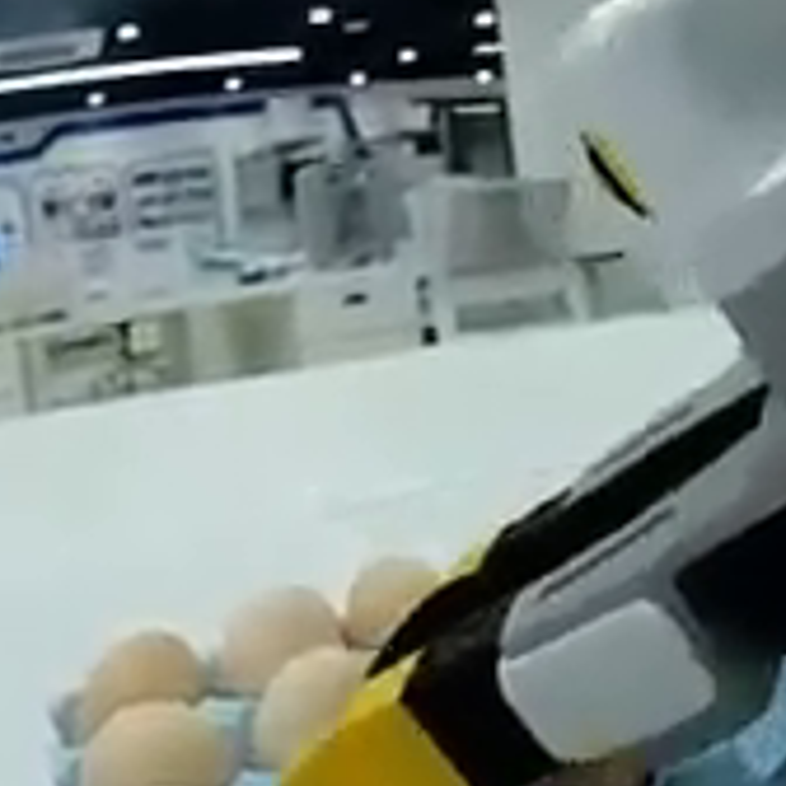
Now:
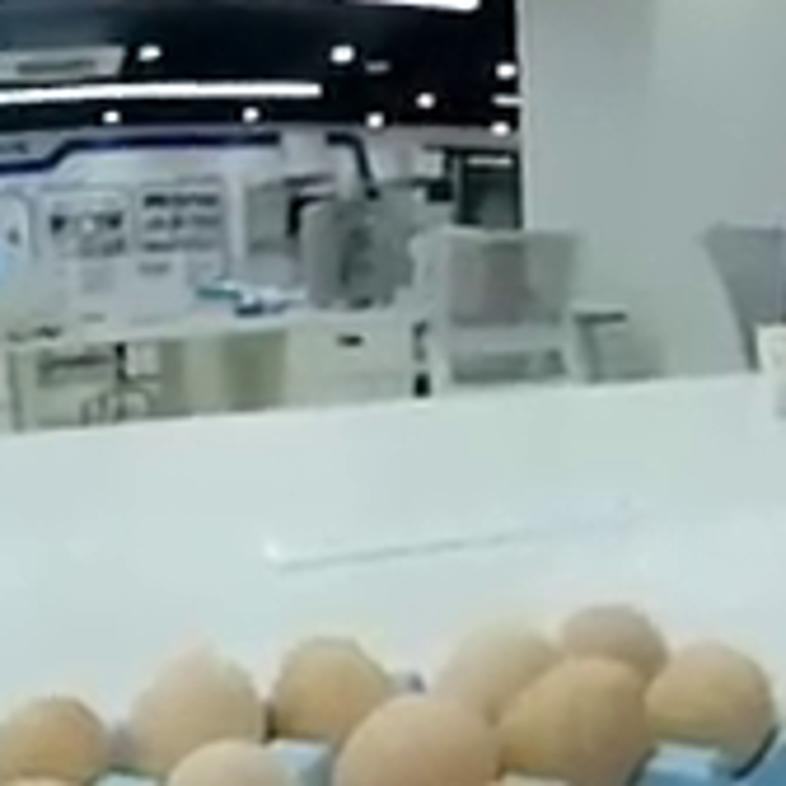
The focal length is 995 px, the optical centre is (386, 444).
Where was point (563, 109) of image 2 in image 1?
[546, 53]
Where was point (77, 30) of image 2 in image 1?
[54, 16]
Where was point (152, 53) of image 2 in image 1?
[130, 33]
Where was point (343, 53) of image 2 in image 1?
[322, 15]
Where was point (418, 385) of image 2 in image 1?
[426, 336]
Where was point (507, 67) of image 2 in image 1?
[486, 16]
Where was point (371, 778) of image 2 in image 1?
hidden
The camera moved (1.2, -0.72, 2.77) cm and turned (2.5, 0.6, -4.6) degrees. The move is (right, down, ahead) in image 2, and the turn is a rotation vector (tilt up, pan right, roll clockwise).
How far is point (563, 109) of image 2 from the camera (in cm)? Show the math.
Match in image 1: (546, 53)
Lens distortion: too large to triangulate
Estimated depth: about 405.8 cm
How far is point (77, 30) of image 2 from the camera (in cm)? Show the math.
Match in image 1: (54, 16)
Lens distortion: too large to triangulate
Estimated depth: about 528.4 cm
